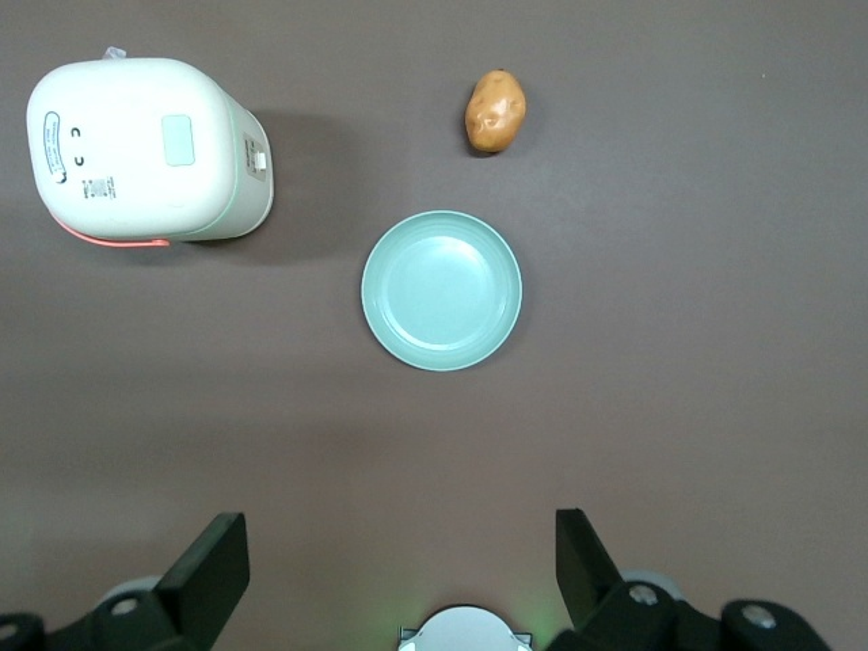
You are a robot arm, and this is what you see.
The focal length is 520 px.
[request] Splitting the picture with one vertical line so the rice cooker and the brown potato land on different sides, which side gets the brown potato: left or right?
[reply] right
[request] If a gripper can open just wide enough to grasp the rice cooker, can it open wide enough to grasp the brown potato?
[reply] yes
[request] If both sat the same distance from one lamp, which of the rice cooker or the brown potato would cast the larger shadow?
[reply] the rice cooker
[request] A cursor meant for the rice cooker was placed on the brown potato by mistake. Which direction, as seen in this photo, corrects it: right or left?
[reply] left
